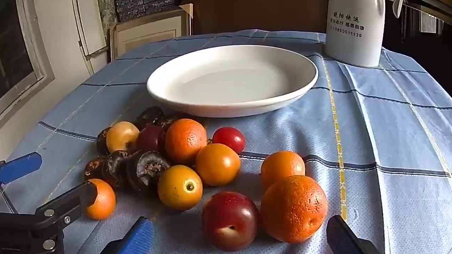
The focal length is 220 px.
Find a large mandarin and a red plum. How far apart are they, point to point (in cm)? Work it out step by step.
Large mandarin: at (294, 208), depth ~ 12.5 cm
Red plum: at (230, 220), depth ~ 12.9 cm
Offset across the image ~ 3.9 cm
Depth offset = 12.9 - 12.5 = 0.4 cm
Distance = sqrt(offset across the image**2 + depth offset**2) = sqrt(3.9**2 + 0.4**2) = 3.9 cm
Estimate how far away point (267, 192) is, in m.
0.14
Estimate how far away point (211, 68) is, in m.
0.38
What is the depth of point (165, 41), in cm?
64.1
